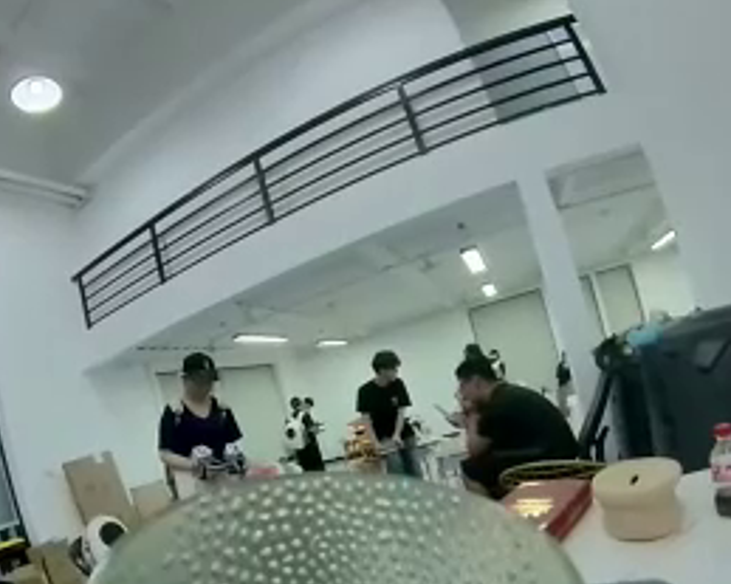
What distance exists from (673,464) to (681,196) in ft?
8.02

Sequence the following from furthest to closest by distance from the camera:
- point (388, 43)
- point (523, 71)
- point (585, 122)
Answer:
point (388, 43)
point (523, 71)
point (585, 122)

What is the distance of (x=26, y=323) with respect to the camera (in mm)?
4336

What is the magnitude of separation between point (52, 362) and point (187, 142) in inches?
122.30

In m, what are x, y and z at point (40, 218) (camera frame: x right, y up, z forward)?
(-4.324, 1.228, 5.033)

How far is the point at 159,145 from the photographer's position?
5.01 meters

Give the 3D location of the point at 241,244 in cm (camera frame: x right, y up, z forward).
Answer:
(-118.6, 49.1, 410.0)

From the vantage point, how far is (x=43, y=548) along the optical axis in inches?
120.35

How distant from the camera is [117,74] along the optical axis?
14.497 ft

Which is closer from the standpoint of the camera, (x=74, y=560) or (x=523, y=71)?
(x=74, y=560)

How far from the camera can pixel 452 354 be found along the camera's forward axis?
7.21 meters

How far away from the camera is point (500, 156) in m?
3.29

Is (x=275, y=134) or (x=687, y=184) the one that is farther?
(x=275, y=134)

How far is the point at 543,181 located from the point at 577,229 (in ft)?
8.51

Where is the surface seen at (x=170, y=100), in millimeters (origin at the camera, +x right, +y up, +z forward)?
(-2241, 2380, 4830)

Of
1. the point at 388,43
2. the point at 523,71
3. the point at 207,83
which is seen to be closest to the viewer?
the point at 523,71

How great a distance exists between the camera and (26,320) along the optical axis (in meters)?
4.35

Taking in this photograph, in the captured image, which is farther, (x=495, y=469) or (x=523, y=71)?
(x=523, y=71)

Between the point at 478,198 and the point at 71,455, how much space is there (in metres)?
5.13

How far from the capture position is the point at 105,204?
529.0 centimetres

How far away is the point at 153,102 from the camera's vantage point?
188.76 inches

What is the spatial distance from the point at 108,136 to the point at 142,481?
454.0cm

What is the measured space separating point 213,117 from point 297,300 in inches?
92.15
